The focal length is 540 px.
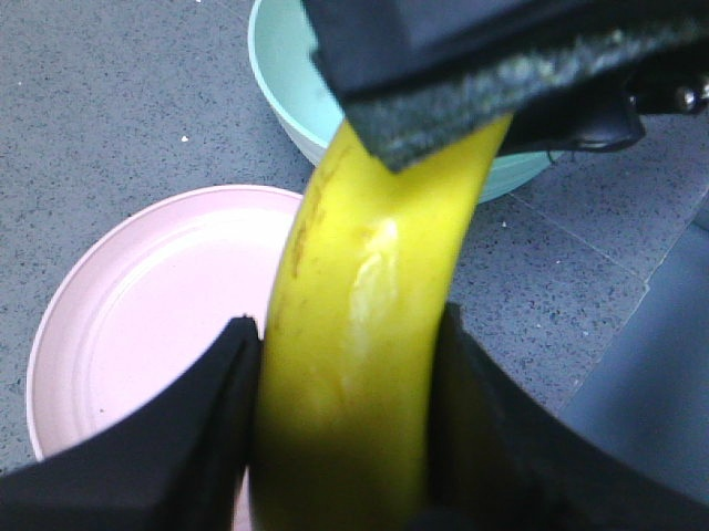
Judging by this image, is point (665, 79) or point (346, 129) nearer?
point (346, 129)

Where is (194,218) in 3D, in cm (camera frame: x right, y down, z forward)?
(-9.9, -1.4, 33.5)

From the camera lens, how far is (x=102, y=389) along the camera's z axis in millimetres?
301

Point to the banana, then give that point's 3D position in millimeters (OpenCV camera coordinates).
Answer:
(365, 321), at (2, 15, 103)

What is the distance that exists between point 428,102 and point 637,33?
32 mm

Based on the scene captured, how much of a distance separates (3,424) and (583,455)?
324 mm

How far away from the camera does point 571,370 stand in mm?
298

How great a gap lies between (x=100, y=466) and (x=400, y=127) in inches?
2.48

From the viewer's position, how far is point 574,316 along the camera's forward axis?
1.024ft

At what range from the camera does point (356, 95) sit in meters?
0.085

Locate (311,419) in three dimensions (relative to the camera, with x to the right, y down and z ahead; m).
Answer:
(-0.008, 0.034, 0.104)

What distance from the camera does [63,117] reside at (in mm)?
401

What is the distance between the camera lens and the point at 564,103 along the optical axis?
0.155 metres

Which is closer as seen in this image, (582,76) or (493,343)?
(582,76)

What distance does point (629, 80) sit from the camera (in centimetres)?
15.3

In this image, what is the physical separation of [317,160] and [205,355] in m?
0.195

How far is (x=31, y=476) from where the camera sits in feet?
0.210
